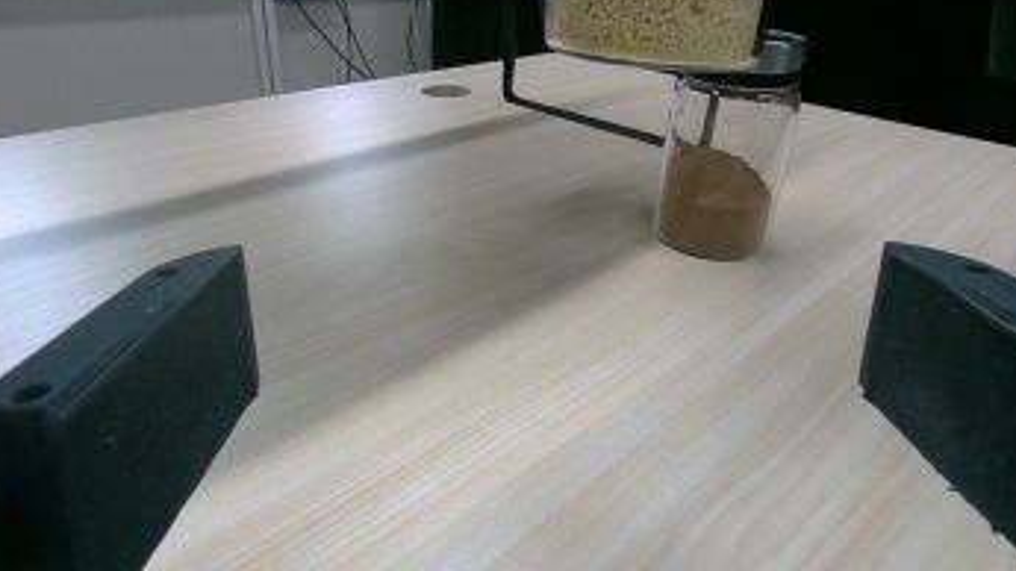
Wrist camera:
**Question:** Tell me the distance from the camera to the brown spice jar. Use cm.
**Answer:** 30.9

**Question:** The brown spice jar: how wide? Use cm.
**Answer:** 5.3

